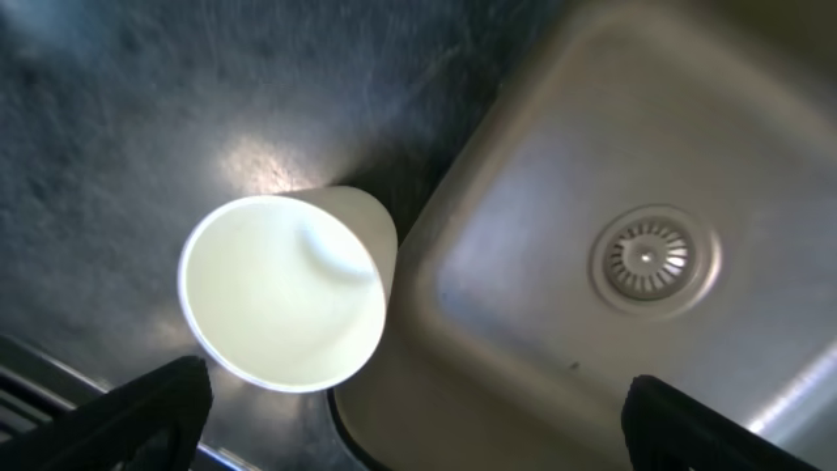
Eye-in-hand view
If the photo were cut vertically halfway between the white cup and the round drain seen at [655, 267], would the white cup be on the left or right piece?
left
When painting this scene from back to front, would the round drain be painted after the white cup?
no
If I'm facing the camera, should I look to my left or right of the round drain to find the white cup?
right
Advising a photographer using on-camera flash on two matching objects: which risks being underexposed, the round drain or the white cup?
the round drain
